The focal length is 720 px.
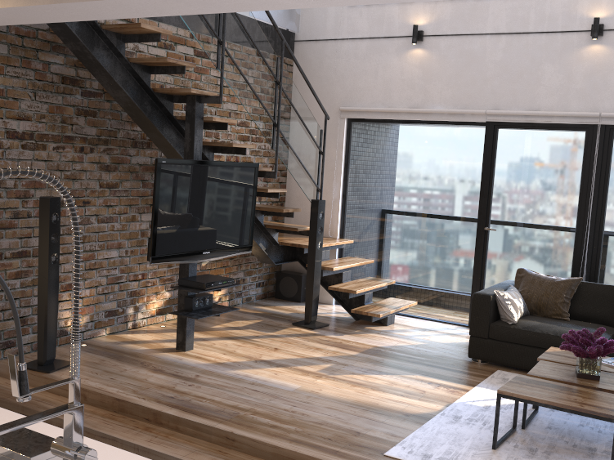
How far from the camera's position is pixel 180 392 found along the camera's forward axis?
4.76 metres

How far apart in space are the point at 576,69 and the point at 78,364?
5.91m

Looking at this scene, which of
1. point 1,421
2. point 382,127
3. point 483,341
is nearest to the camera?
point 1,421

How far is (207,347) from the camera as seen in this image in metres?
5.91

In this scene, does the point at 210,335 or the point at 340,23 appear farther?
the point at 340,23

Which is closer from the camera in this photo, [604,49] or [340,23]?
[604,49]

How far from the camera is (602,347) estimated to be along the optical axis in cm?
424

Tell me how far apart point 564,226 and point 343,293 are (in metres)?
2.24

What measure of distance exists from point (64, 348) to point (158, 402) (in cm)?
146

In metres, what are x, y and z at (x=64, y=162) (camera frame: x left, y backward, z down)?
(1.84, -5.57, -0.51)

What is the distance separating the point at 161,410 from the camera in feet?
14.5

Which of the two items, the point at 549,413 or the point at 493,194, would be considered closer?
the point at 549,413

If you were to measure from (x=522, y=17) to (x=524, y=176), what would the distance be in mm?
1475

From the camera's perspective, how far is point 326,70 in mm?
7873

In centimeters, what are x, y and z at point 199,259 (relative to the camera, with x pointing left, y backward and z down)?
(82, -558, 23)

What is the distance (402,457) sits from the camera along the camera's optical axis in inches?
153

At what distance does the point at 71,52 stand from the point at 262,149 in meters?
2.61

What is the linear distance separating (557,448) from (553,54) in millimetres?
3886

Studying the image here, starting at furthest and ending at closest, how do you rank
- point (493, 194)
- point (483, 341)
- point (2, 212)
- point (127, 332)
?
point (493, 194) > point (127, 332) > point (483, 341) > point (2, 212)

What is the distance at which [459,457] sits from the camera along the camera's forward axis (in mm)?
3919

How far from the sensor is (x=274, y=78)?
610cm

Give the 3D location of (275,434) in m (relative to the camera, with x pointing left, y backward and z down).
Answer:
(0.18, -4.14, 1.17)

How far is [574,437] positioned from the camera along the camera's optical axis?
4317 millimetres
